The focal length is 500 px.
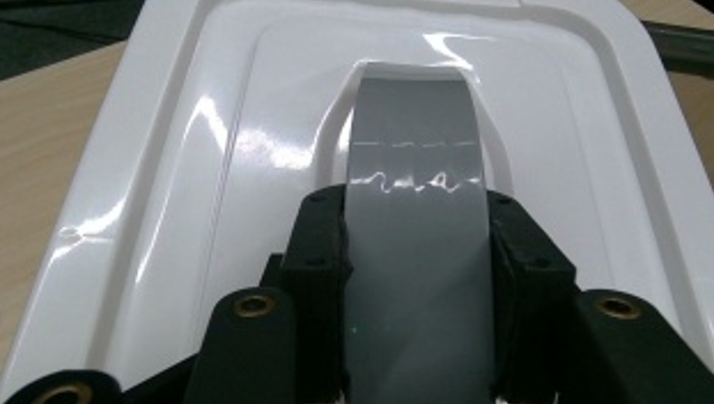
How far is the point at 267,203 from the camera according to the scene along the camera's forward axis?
0.141 m

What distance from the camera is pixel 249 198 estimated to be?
14.1 centimetres

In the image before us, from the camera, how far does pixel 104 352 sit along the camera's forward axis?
9.9cm

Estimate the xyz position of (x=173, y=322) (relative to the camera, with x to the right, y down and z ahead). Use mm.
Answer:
(-42, 27, 113)

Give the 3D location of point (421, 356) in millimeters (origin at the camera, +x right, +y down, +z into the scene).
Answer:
(11, 26, 82)

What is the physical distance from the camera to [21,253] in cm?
34.0

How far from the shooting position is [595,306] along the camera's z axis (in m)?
0.070

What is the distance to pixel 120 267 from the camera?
110mm

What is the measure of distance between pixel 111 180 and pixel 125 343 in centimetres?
3.9

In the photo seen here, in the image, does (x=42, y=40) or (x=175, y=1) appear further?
(x=42, y=40)

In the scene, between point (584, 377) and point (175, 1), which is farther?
point (175, 1)

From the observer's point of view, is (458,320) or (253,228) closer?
(458,320)

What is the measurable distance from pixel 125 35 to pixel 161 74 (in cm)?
148.1

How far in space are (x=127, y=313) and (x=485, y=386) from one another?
0.254 feet

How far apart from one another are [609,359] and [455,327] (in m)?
0.028

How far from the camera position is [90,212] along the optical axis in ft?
0.367

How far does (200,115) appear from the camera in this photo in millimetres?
157

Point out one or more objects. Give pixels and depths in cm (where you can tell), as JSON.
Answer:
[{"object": "grey strap handle", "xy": [418, 148]}, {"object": "white plastic lid", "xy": [212, 115], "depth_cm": 15.9}]
